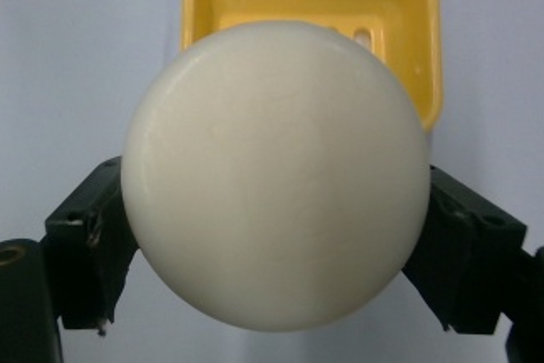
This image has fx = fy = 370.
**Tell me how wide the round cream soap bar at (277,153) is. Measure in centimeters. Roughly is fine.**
6 cm.

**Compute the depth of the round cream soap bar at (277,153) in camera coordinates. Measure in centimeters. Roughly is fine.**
6 cm.

